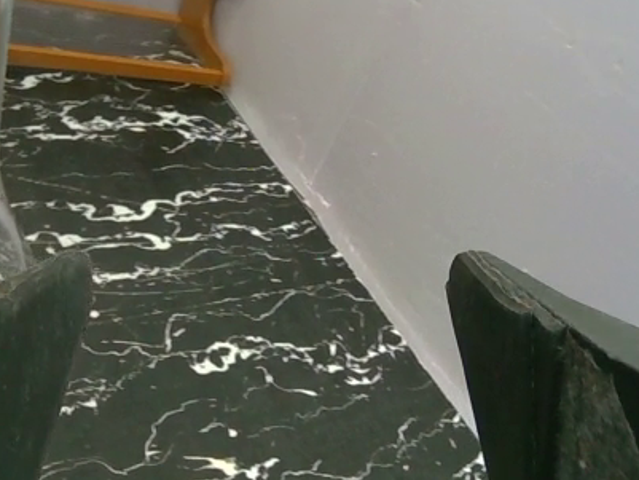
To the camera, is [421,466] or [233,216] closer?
[421,466]

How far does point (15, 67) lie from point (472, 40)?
1.591 ft

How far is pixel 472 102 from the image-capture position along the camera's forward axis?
1.740ft

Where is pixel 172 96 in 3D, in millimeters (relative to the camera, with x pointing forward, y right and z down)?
(742, -177, -173)

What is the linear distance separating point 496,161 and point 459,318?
39.8 centimetres

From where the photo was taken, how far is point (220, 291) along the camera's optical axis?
53.8 cm

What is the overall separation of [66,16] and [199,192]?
0.36 meters

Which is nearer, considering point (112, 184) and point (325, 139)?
point (112, 184)

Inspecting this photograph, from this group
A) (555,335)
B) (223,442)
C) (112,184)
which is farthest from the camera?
(112,184)

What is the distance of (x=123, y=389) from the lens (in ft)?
1.43

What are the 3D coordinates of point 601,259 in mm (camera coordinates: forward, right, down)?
(457, 203, 13)

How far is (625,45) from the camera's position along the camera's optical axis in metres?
0.43

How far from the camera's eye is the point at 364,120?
0.63 metres

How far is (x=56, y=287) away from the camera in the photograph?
12.6 cm

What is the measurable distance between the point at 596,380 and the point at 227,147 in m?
0.65

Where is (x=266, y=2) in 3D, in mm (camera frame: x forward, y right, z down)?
(741, -64, -289)

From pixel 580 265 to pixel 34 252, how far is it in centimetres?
41.9

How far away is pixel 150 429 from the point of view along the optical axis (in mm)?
421

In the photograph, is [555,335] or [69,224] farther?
[69,224]

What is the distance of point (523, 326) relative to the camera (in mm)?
106

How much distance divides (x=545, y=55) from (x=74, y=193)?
0.41 metres

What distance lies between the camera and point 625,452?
0.08 meters

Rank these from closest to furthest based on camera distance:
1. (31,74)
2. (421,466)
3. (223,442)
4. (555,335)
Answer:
(555,335) < (223,442) < (421,466) < (31,74)
